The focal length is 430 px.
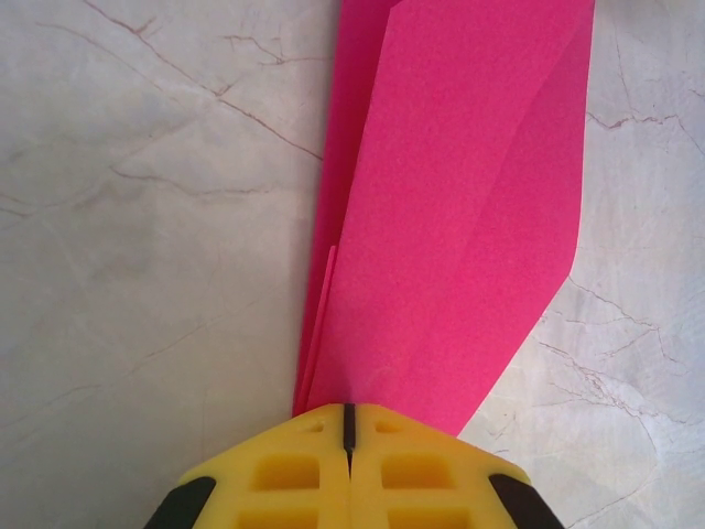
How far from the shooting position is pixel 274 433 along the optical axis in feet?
0.25

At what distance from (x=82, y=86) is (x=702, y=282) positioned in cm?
25.1

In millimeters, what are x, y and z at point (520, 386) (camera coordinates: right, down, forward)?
(53, 36, 130)

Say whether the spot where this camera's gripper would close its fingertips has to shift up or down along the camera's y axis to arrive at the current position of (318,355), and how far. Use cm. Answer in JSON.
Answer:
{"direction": "up", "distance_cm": 1.7}

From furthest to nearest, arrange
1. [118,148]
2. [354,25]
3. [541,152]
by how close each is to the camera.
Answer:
[541,152] → [354,25] → [118,148]

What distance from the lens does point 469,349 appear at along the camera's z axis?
0.12 metres

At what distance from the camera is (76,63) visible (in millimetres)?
63

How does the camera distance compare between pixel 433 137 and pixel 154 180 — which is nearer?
pixel 154 180

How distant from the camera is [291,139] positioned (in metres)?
0.08

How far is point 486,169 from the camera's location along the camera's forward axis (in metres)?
0.11

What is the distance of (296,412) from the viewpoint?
8.8cm

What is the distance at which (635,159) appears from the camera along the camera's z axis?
0.16 m

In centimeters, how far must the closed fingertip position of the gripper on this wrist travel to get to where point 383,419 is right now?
1.4

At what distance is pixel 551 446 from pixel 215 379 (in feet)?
0.39

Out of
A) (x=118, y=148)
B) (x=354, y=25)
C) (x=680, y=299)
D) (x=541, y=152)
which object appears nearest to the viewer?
(x=118, y=148)

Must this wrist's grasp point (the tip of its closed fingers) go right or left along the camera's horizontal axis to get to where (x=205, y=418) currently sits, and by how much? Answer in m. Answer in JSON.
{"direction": "left", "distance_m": 0.026}

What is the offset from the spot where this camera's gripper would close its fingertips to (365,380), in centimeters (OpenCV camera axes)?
(0.3, -1.0, 0.3)

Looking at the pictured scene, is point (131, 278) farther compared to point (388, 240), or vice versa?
point (388, 240)

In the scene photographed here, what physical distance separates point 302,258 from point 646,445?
0.610 feet

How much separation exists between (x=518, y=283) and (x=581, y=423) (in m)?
0.07

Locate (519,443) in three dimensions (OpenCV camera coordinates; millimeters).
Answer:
(53, 55, 133)

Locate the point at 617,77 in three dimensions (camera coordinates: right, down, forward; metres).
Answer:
(0.092, -0.064, 0.145)

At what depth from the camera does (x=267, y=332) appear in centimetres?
8.4

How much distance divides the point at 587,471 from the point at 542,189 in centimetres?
10.7

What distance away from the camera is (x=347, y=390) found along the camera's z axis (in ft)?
0.31

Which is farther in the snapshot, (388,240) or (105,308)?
(388,240)

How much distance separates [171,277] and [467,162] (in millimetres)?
75
